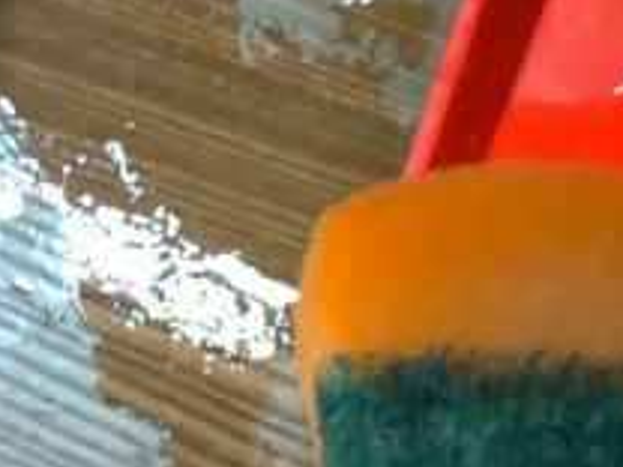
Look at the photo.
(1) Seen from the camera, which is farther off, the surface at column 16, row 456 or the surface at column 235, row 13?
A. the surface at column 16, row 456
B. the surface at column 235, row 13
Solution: A
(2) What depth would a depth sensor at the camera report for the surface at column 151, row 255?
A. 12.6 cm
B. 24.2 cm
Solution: B
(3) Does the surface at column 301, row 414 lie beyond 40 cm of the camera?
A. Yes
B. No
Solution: B
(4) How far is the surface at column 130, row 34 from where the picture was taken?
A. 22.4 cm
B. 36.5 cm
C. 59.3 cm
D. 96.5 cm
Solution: A
